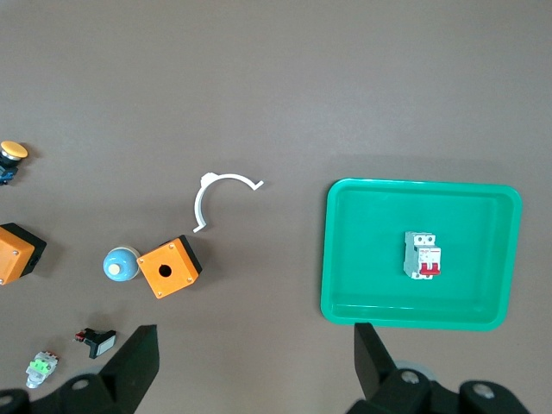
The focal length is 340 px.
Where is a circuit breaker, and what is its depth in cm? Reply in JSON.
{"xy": [422, 254], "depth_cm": 54.0}
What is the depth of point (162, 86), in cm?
57.4
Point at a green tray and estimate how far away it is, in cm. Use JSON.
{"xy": [341, 258], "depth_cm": 60.9}
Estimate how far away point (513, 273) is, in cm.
60.5
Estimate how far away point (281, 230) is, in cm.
60.6
